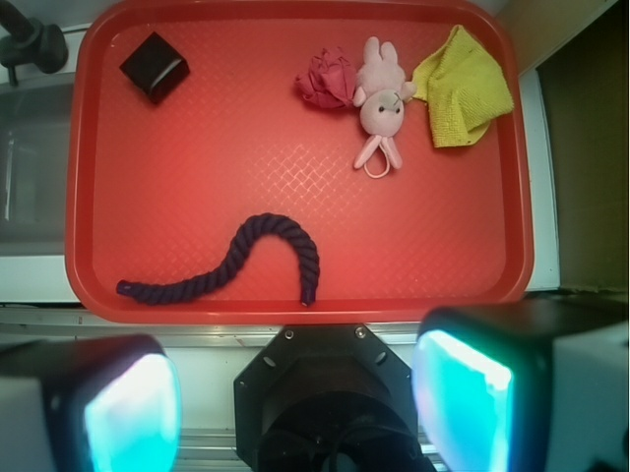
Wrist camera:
Operator: I'd like the distance from the camera to the crumpled red cloth at column 328, row 79.
Robot: 251 mm
Operator: Report the depth value at the black box at column 154, row 66.
Robot: 264 mm
Operator: Does the red tray at column 295, row 305 fall at a range of less than 100 mm from the camera? (yes/no)
Robot: no
Operator: How much distance separates the camera from the yellow cloth at column 461, row 87?
Robot: 264 mm
Operator: In three-dimensional space, how far apart are the crumpled red cloth at column 328, row 79 and the pink plush toy at column 379, row 102?
Robot: 45 mm
